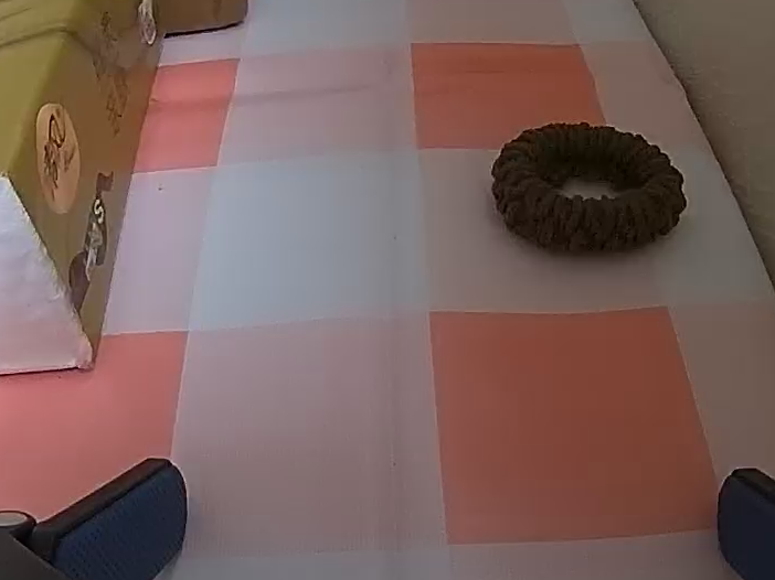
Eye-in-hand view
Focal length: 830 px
> Does the brown scrunchie at column 540, row 161 measure less than 7 cm from side to side?
Yes.
> what depth is the brown scrunchie at column 540, row 161 at
Use cm. A rough figure will do.
Somewhere near 20 cm.
